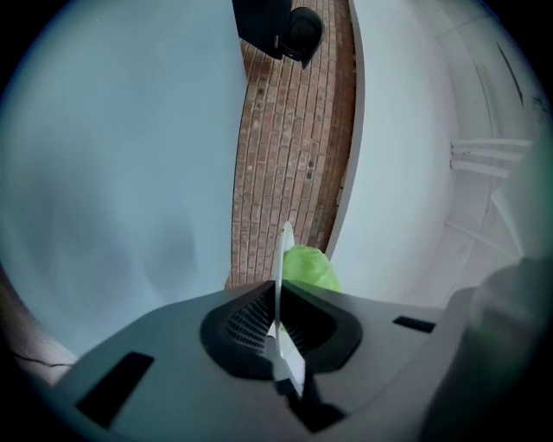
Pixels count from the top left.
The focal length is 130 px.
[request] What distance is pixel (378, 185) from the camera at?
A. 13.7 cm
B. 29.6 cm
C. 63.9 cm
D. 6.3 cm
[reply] C
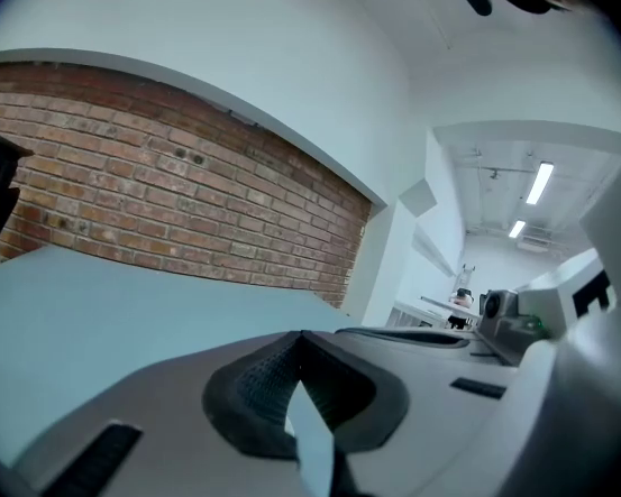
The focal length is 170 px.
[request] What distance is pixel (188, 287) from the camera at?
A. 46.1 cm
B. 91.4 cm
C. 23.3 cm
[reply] A
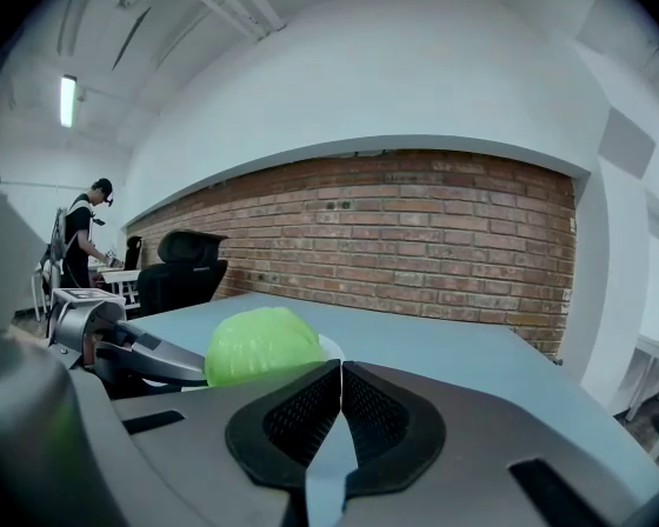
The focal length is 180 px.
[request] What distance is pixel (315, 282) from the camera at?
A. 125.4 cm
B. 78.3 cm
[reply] B
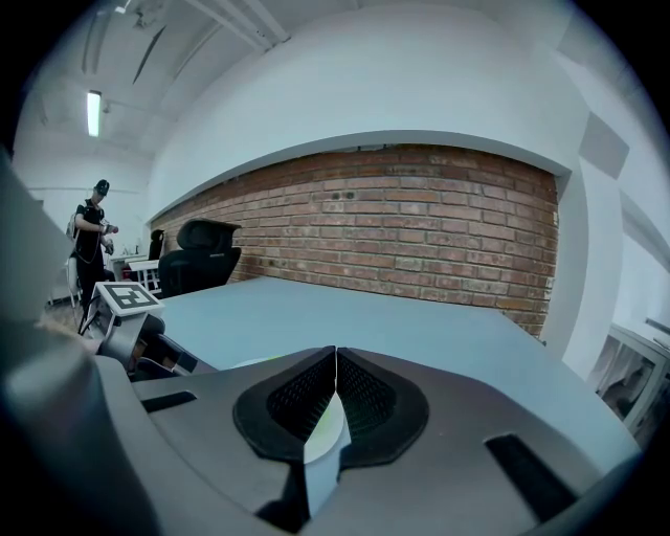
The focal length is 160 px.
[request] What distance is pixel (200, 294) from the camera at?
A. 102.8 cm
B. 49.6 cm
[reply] B
